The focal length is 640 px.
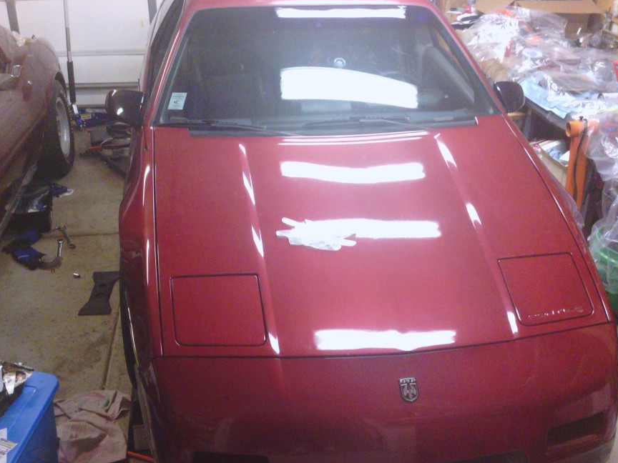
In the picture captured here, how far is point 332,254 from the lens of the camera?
2103mm

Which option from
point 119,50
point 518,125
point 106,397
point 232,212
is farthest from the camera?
point 119,50

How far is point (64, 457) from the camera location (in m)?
2.52

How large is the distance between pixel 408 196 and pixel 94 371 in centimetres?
172

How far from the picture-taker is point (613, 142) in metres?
3.44

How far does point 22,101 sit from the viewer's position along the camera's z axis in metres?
3.92

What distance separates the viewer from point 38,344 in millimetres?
3202

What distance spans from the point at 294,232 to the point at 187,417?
0.71 meters

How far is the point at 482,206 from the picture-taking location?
2.31m

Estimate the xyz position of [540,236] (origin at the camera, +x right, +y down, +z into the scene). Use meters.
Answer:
(0.80, 0.02, 2.23)

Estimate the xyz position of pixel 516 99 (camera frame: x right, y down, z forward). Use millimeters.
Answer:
(968, -615, 3015)

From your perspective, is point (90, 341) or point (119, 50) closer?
point (90, 341)

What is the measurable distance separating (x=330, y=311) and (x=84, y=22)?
5535 mm

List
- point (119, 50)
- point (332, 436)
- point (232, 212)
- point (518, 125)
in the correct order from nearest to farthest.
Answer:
point (332, 436) → point (232, 212) → point (518, 125) → point (119, 50)

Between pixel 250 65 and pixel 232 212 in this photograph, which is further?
pixel 250 65

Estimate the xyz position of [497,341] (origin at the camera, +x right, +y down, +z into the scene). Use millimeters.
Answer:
(555, 326, 1890)

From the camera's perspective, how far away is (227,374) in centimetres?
181

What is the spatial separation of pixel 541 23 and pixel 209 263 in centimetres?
398

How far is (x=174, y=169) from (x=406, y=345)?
1131mm

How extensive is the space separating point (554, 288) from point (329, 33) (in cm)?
157

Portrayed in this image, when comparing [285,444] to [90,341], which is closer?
[285,444]

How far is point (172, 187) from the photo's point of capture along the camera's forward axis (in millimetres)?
2362

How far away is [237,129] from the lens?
8.65 feet
